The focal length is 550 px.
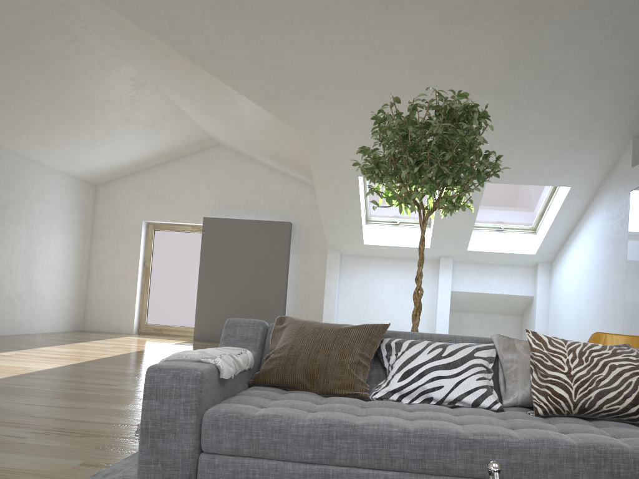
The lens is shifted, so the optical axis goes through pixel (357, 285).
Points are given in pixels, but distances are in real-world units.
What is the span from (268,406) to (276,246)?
8.07m

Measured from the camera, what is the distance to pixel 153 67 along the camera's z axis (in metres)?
6.65

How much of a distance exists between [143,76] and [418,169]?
600cm

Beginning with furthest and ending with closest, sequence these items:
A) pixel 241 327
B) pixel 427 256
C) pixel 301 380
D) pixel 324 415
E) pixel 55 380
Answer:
1. pixel 427 256
2. pixel 55 380
3. pixel 241 327
4. pixel 301 380
5. pixel 324 415

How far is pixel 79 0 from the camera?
210 inches

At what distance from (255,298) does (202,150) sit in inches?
119

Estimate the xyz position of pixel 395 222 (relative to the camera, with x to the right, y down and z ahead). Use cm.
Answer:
(60, -101, 885)

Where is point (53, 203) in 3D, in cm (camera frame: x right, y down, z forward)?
(-514, -138, 935)

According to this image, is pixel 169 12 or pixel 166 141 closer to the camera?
pixel 169 12

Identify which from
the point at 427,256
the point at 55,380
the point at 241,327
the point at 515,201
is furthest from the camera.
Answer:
the point at 427,256

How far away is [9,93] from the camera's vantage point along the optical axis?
687 cm

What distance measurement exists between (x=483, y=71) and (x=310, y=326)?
3938 mm

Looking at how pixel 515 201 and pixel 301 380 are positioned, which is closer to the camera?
pixel 301 380

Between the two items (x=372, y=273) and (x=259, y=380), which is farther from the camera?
(x=372, y=273)

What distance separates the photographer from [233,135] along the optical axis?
28.9 feet

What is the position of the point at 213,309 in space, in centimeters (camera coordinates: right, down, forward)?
(-260, 44, 997)

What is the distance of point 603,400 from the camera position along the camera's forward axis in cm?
210

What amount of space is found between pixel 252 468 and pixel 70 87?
277 inches

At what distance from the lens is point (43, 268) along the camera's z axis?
9.21 metres

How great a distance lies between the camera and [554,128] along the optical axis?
6029mm

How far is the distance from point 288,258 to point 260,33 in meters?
5.14

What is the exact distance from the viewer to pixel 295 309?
10.2 metres

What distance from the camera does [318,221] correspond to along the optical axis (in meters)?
10.2
